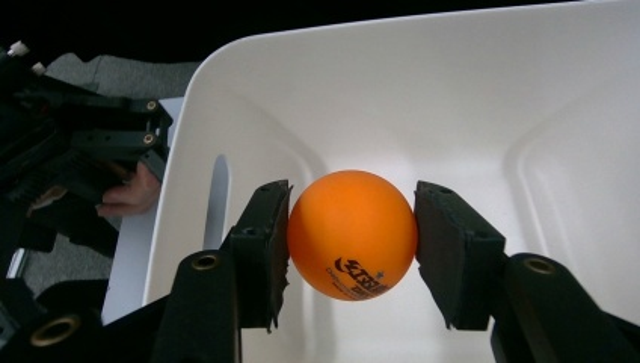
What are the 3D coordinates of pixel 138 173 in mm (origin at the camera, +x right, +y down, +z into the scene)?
(-116, -6, 210)

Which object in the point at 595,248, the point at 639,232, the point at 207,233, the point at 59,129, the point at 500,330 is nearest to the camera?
the point at 500,330

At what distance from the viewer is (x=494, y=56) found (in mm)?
196

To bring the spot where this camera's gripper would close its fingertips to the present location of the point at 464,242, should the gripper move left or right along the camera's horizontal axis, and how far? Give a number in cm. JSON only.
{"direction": "right", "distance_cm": 2.2}

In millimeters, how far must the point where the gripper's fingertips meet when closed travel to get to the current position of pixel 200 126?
100

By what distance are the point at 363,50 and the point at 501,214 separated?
181 mm

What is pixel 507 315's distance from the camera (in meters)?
0.07

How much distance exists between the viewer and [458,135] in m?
0.27

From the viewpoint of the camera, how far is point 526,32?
18.2 centimetres

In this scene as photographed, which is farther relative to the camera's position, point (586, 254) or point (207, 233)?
point (207, 233)

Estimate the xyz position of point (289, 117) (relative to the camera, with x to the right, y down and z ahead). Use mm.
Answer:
(-22, -47, 239)

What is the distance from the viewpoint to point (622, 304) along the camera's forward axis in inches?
8.32

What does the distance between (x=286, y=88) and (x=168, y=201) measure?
107mm

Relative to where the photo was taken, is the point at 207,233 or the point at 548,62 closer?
the point at 548,62

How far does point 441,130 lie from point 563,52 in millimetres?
90

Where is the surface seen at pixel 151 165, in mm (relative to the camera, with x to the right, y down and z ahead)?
(-95, -10, 185)

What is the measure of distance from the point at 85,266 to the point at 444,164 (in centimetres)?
121.8

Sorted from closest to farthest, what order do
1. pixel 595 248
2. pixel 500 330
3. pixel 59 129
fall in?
pixel 500 330 < pixel 59 129 < pixel 595 248

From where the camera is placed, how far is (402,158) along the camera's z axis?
11.44 inches

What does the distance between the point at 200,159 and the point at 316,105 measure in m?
0.09

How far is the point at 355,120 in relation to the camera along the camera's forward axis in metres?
0.25

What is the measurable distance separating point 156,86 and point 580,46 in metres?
1.35

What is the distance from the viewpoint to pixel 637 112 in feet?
0.65

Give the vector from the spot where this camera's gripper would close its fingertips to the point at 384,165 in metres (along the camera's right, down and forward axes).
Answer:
(0.050, -0.023, 0.183)

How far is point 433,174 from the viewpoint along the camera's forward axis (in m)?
0.29

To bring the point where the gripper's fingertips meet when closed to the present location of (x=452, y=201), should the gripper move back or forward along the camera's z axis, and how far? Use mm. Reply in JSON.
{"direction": "back", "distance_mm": 26}
